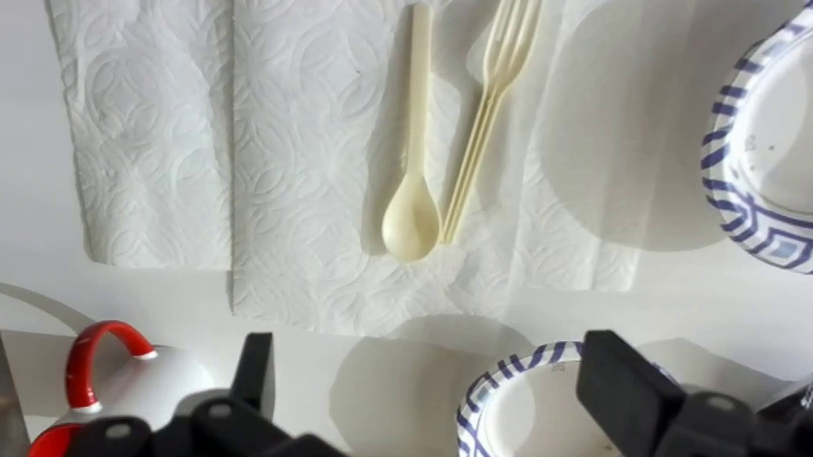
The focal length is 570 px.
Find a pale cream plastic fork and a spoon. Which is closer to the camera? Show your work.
Pale cream plastic fork: at (510, 57), depth ≈ 31.4 cm
Spoon: at (410, 227), depth ≈ 35.9 cm
Depths: 31.4 < 35.9
Answer: pale cream plastic fork
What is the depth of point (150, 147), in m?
0.372
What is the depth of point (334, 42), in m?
0.330
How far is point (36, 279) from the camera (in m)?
0.429
